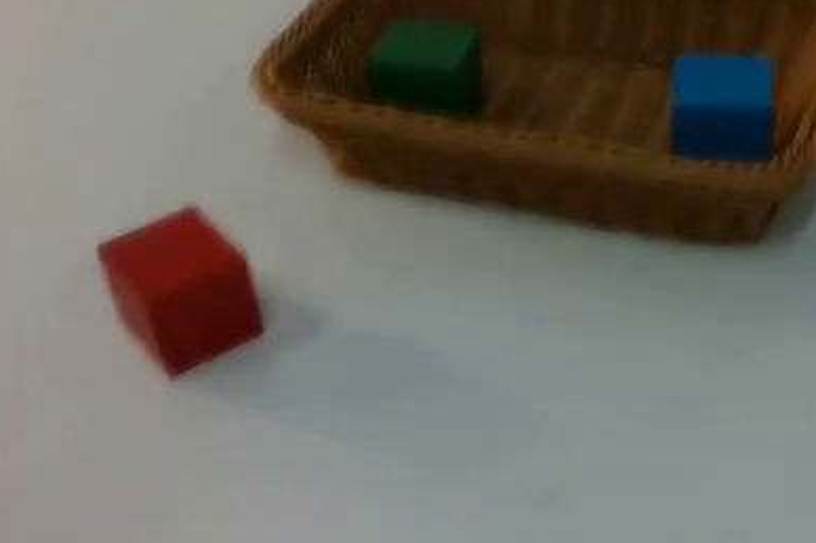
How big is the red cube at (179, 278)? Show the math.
Physical size ~ 6.5 cm
Endpoints: (155, 222), (212, 356)
Size in the image = sqrt((212 - 155)**2 + (356 - 222)**2) = 146 px
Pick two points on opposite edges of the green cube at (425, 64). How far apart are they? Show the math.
Physical size ~ 5.9 cm
Endpoints: (370, 57), (481, 72)
Size in the image = sqrt((481 - 370)**2 + (72 - 57)**2) = 112 px
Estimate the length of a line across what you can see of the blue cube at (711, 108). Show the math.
Physical size ~ 4.8 cm
Endpoints: (674, 108), (772, 108)
Size in the image = 772 - 674 = 98 px
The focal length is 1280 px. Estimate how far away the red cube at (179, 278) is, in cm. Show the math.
Distance from the camera = focal length * physical size / size in the image = 1280 * 6.5 / 146 = 57.0 cm
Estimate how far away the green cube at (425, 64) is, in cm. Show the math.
Distance from the camera = focal length * physical size / size in the image = 1280 * 5.9 / 112 = 67.4 cm
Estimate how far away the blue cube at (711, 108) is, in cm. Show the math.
Distance from the camera = focal length * physical size / size in the image = 1280 * 4.8 / 98 = 62.7 cm
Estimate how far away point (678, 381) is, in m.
0.574
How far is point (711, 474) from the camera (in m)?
0.533
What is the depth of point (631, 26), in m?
0.747
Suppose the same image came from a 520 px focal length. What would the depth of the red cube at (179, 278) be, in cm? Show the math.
Distance from the camera = focal length * physical size / size in the image = 520 * 6.5 / 146 = 23.2 cm
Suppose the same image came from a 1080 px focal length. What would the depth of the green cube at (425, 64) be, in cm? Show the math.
Distance from the camera = focal length * physical size / size in the image = 1080 * 5.9 / 112 = 56.9 cm
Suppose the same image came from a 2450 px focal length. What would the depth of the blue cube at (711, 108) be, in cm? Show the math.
Distance from the camera = focal length * physical size / size in the image = 2450 * 4.8 / 98 = 120.0 cm
